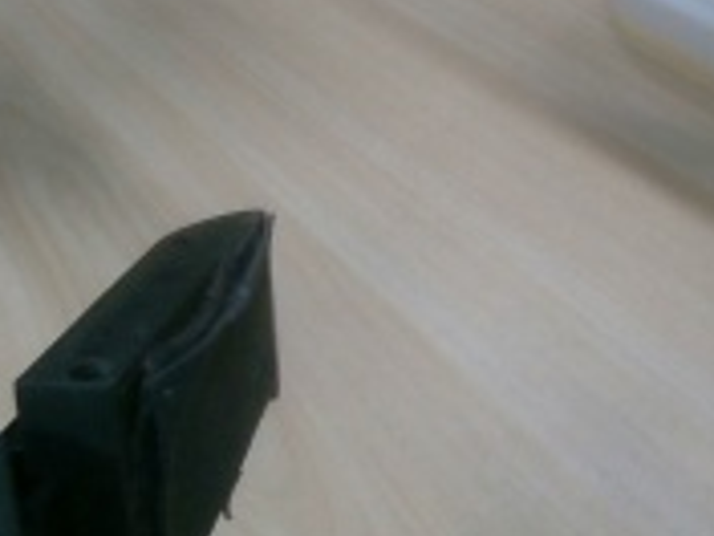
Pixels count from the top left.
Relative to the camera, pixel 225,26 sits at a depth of 33.5 centimetres.
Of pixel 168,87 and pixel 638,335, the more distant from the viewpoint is pixel 168,87.
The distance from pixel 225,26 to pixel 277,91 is 5.2 centimetres.
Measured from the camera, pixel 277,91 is 30.0 centimetres away.
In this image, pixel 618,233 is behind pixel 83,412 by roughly 15.3 centimetres.
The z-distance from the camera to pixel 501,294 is 22.3 centimetres.
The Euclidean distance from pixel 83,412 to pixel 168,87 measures 26.6 centimetres.
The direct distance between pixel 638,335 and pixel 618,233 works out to 3.1 centimetres.
